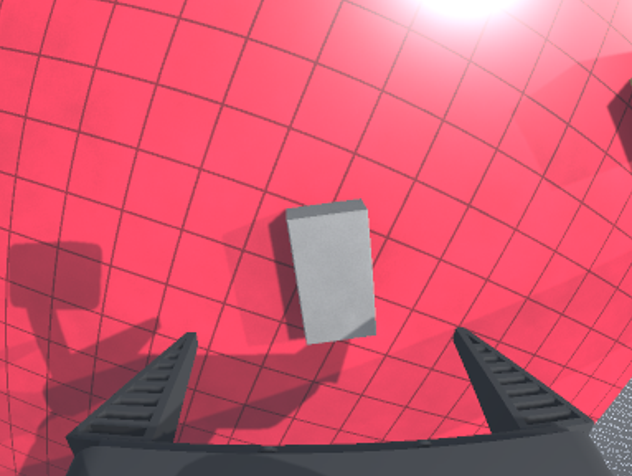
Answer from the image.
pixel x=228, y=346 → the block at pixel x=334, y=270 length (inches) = 3.0
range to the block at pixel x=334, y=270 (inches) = 7.5
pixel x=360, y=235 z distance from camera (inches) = 7.3
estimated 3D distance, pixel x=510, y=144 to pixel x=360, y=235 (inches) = 3.4
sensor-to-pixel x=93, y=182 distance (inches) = 7.3
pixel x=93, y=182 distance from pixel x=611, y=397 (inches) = 14.1
